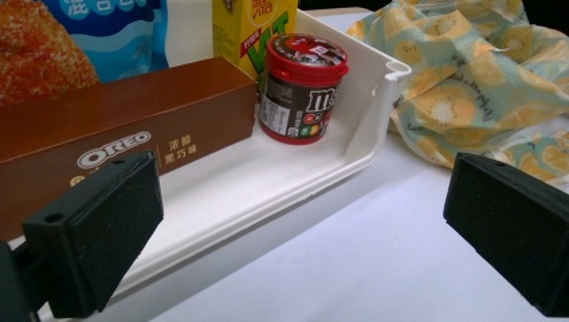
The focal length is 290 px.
Prompt: What's the z-distance of the Oreo box seen at column 114, row 121 from the camera?
Response: Approx. 17.0 cm

Prompt: Is the tub seen at column 302, row 90 less than 50 cm away from where the picture was taken? True or false?
Response: True

Prompt: Is the spot at column 318, row 165 in front of the spot at column 321, row 251, as seen from the camera? True or false?
Response: False

Prompt: Tell me the distance from the camera to the spot at column 70, row 66.
Response: Approx. 17.7 cm

Prompt: Give the depth of the spot at column 454, row 152 relative to the camera.
Response: Approx. 25.2 cm

Prompt: How far would I have to move to get from the spot at column 454, row 152 to the Oreo box seen at column 114, row 121 in a straight line?
Response: Approx. 26.1 cm

